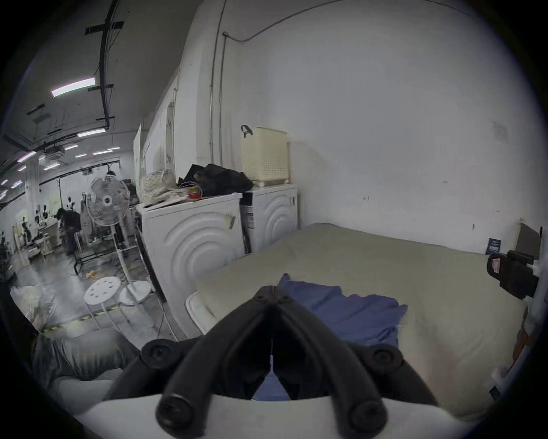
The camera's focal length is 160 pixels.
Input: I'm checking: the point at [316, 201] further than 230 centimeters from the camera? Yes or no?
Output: No
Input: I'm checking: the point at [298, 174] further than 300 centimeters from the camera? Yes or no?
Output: No
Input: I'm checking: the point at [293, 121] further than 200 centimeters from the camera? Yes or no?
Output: No
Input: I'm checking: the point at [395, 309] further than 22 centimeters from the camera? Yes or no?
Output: Yes
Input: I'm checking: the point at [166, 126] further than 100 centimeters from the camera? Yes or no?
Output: Yes
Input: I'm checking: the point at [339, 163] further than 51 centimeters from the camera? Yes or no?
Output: Yes
